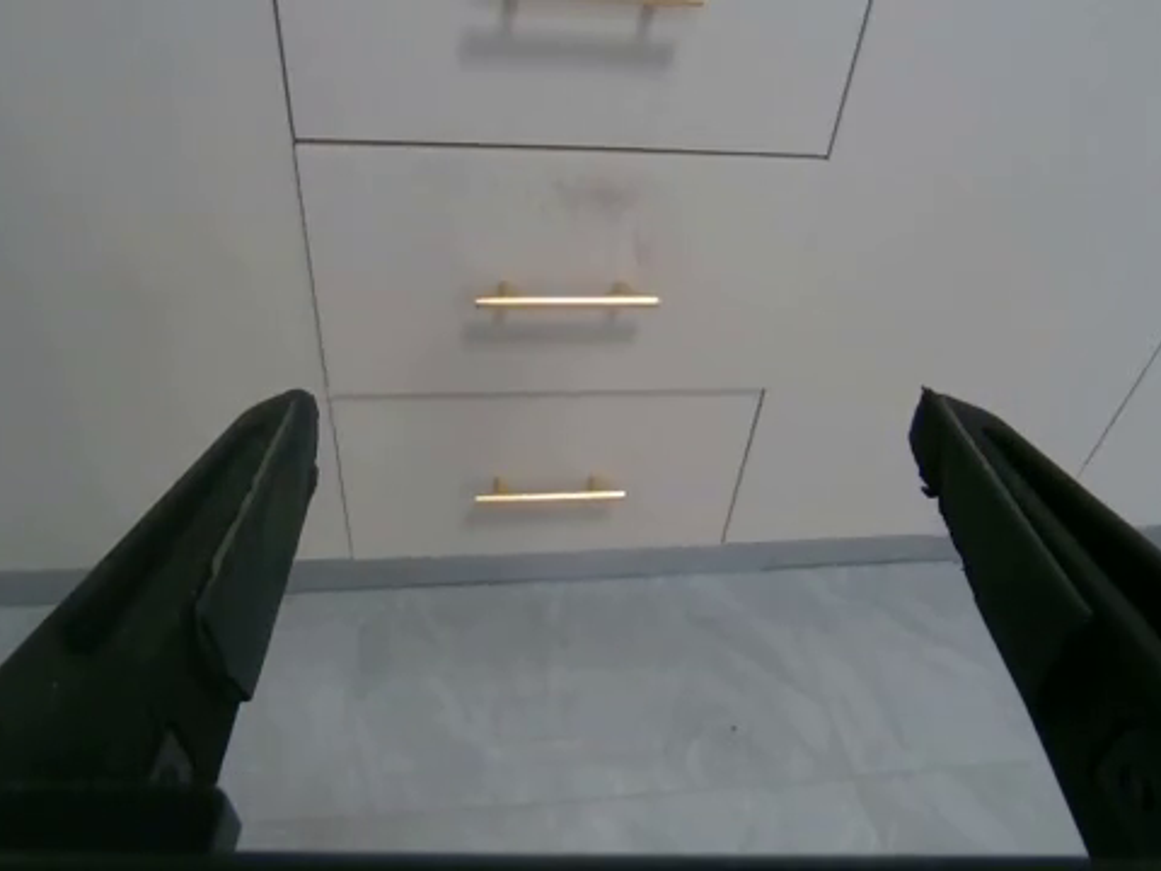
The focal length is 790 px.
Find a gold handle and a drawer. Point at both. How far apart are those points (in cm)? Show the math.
Gold handle: pixel (601, 494), depth ≈ 75.5 cm
Drawer: pixel (429, 448), depth ≈ 72.2 cm
Difference across the image ≈ 16.5 cm
Depth difference = 75.5 − 72.2 = 3.3 cm
Total distance = √(difference across the image² + depth difference²) = √(16.5² + 3.3²) = 16.8 cm
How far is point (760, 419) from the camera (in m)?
0.74
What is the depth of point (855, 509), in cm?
84.3
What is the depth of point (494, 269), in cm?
61.6
